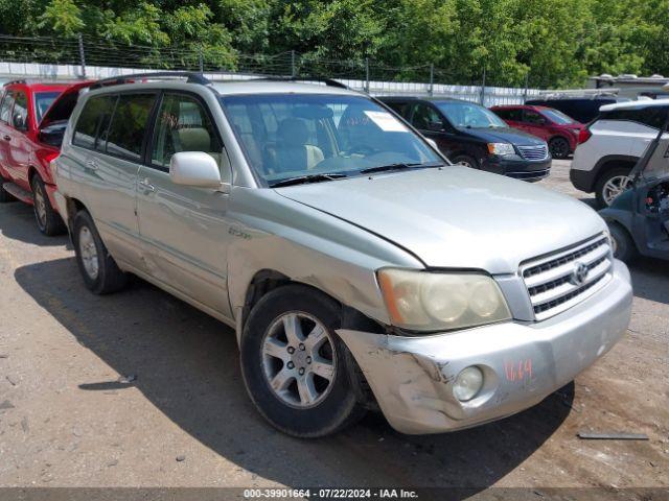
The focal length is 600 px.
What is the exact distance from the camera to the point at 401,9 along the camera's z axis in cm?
2798

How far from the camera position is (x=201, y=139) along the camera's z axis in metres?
3.69

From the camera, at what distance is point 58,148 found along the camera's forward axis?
7.01 meters

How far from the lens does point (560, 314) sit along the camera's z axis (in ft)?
9.09

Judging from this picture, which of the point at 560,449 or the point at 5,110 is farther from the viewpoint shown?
the point at 5,110

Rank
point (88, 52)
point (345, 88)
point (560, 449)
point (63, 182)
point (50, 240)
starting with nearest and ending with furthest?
1. point (560, 449)
2. point (345, 88)
3. point (63, 182)
4. point (50, 240)
5. point (88, 52)

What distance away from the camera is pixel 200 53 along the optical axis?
17.5 m

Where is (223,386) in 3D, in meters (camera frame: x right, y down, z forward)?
(-0.69, 0.85, 3.74)

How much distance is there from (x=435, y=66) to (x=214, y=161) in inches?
996

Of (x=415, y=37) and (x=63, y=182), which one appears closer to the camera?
(x=63, y=182)

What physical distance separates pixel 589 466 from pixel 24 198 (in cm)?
737

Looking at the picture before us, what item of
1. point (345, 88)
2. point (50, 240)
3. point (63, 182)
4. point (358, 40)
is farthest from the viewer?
point (358, 40)

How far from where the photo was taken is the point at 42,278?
19.1 feet

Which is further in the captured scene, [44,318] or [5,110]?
[5,110]

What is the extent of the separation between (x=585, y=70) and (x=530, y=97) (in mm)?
7533

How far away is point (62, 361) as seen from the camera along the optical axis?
13.4 ft

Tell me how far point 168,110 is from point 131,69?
46.0 ft

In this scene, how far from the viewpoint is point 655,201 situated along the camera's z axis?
6.03m

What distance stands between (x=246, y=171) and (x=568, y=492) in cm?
227

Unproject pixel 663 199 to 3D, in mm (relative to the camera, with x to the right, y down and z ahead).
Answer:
(3268, -504, 5965)

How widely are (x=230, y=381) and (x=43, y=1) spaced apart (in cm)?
1821

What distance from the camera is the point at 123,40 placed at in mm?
17531

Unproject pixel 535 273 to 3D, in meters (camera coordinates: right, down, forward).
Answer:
(0.92, 0.11, 2.74)
